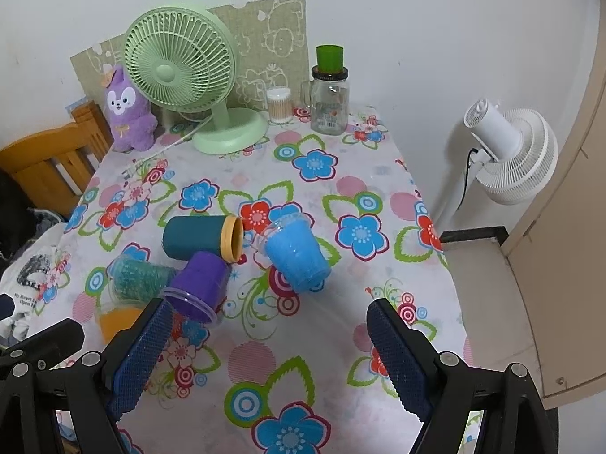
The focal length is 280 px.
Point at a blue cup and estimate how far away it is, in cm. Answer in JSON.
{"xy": [289, 245], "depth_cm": 32.9}
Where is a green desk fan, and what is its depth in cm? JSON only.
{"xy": [180, 53], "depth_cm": 34.3}
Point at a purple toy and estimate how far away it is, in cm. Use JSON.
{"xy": [132, 122], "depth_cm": 56.5}
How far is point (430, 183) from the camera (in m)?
0.852
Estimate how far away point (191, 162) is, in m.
0.556
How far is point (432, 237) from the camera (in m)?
0.377
